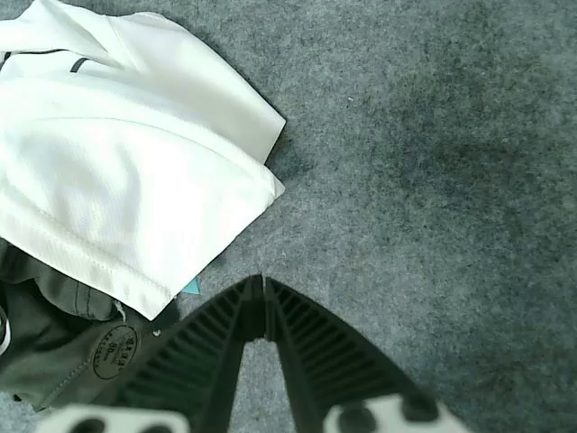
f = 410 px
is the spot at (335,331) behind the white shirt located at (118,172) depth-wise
No.
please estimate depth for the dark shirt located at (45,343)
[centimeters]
22.1 centimeters or so.
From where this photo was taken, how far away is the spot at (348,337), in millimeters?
Somewhere near 101 millimeters.
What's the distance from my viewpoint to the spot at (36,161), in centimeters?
Somewhere near 18.0 centimeters.
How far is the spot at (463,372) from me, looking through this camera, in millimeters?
Around 238 millimeters.
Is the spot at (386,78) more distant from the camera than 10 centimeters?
Yes.
